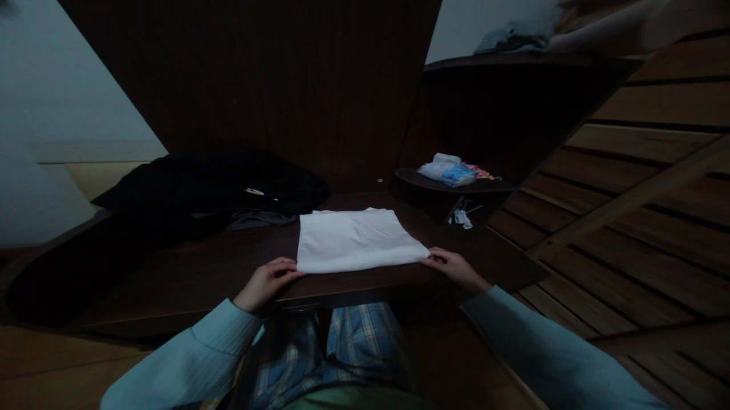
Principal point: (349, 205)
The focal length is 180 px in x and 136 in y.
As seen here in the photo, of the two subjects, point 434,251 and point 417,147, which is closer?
point 434,251

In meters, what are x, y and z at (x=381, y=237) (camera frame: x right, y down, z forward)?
(0.074, 0.097, 0.406)

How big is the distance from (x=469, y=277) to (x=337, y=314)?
38.4cm

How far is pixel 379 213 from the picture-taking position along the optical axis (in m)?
0.510

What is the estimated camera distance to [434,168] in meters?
0.534

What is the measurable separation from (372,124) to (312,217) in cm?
42.1

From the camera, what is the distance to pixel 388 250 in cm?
35.0

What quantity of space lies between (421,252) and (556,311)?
0.770m

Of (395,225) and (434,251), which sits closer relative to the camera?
(434,251)

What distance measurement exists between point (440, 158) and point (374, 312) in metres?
0.600

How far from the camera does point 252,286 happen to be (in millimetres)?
280

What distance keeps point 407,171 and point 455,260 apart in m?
0.389

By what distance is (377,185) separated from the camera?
0.680m

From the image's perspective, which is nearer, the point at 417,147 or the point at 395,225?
the point at 395,225

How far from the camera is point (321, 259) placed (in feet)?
1.093

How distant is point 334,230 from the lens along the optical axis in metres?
0.444

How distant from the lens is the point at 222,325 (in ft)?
0.774

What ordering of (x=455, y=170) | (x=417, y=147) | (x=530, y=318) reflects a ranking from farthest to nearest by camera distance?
1. (x=417, y=147)
2. (x=455, y=170)
3. (x=530, y=318)

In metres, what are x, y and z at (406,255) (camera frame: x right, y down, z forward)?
(0.113, 0.129, 0.349)

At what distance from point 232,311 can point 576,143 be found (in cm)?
102.7

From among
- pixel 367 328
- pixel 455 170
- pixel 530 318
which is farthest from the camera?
pixel 455 170

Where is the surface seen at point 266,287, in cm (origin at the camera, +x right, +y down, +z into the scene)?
(-13.3, 17.1, 28.2)

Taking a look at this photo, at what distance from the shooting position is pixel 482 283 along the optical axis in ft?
0.971
